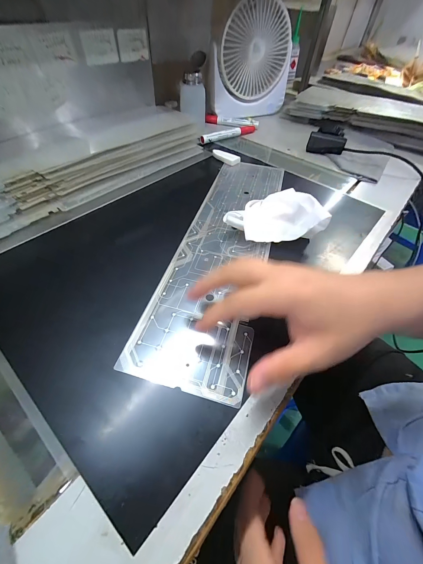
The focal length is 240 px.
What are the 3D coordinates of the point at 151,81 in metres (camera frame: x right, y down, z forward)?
(-0.119, -0.397, 0.484)

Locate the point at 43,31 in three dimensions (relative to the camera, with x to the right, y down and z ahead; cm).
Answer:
(-23.0, -34.4, 33.4)

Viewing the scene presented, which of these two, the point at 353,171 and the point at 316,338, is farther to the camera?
the point at 353,171

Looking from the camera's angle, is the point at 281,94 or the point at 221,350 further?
the point at 281,94

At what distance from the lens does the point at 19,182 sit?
0.311 meters

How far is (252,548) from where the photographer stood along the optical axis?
19.4cm

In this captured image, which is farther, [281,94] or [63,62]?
[281,94]

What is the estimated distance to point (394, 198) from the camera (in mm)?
414

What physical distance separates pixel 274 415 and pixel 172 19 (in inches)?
31.90

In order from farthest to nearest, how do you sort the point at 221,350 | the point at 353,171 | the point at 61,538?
the point at 353,171
the point at 221,350
the point at 61,538

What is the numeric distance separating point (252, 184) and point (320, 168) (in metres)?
0.162

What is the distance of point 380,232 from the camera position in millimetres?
349

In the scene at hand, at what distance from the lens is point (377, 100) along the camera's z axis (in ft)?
1.934

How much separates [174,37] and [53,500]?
883mm

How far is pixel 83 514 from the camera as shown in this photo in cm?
15.4

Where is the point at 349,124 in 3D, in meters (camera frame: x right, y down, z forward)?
(0.313, -0.357, 0.554)

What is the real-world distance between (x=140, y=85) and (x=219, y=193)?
281mm

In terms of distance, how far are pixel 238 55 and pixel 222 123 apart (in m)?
0.125

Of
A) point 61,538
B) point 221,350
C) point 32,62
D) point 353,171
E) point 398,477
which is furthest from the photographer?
point 353,171

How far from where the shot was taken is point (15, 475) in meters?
0.168

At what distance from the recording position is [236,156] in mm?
459

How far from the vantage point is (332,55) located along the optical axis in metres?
1.368

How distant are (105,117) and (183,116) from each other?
0.157 metres
